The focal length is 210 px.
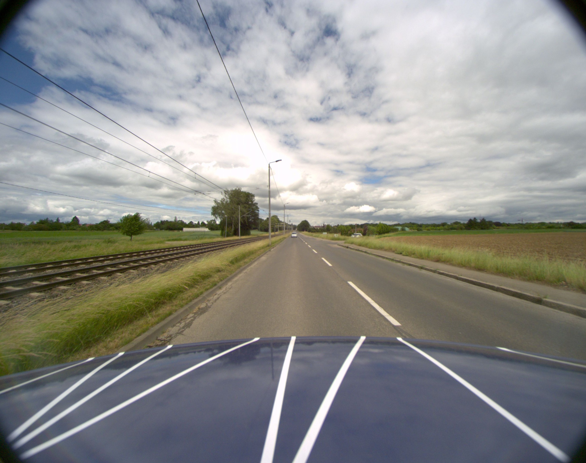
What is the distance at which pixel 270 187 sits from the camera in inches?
869

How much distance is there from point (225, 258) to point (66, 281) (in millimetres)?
5687

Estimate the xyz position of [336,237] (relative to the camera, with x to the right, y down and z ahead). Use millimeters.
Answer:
(8393, 724, 40649)

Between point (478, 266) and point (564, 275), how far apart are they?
2.20m

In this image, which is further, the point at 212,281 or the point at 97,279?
the point at 97,279

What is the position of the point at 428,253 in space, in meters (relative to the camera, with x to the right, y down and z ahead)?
(7.84, 1.13, 11.97)

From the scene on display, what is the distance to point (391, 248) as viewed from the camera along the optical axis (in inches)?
617

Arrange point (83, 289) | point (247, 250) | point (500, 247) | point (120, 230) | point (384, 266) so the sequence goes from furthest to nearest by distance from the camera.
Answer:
point (120, 230)
point (500, 247)
point (247, 250)
point (384, 266)
point (83, 289)

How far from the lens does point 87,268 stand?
31.4 ft

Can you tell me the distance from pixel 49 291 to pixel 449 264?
14761 millimetres

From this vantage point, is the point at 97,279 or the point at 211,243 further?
the point at 211,243

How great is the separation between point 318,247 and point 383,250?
6.87 metres

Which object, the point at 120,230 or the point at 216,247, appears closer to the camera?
the point at 216,247

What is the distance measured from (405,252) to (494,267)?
5.99m

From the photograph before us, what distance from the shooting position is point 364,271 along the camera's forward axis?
8.72 meters

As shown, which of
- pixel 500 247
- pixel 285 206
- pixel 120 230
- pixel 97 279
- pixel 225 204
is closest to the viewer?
pixel 97 279

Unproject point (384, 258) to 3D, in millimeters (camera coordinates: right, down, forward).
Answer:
(5416, 1445, 12293)

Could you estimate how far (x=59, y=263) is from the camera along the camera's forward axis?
12.7 m

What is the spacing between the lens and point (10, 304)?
512 centimetres

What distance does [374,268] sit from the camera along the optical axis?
9523 millimetres

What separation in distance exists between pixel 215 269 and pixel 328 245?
20.5m

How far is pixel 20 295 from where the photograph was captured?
19.4ft

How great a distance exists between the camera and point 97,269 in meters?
8.95
